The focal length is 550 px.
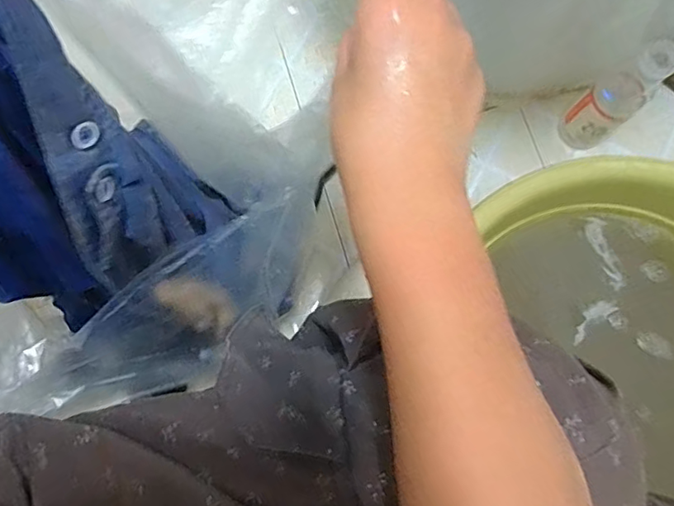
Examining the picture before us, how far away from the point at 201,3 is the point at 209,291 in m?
0.26

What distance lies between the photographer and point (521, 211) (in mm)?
638

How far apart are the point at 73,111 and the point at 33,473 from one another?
8.12 inches

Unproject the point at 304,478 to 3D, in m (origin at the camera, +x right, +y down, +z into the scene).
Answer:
(-0.016, 0.112, 0.276)

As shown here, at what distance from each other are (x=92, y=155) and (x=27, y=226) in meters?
0.06

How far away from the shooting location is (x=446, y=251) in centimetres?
22.8

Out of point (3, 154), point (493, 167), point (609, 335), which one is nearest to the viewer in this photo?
point (3, 154)

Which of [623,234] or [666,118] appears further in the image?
[666,118]

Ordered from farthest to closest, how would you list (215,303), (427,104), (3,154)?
(215,303) → (3,154) → (427,104)

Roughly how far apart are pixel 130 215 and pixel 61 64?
12.1cm

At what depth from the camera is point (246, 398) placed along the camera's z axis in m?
0.28

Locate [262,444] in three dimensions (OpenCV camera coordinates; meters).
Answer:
(-0.037, 0.093, 0.268)

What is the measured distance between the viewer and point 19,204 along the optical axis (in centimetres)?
31.8

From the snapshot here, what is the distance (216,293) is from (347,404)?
239 mm

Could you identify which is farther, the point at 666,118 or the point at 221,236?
the point at 666,118

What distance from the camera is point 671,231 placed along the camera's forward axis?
0.67 metres

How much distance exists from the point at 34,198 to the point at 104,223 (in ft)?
0.14

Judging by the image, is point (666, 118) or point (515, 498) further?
point (666, 118)

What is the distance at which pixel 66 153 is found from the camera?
30.8 centimetres

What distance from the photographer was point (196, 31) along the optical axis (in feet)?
1.00

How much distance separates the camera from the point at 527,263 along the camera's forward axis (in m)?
0.72

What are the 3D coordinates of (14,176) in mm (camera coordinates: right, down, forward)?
(-181, -43, 302)

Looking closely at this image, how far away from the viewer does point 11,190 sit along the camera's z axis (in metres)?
0.31
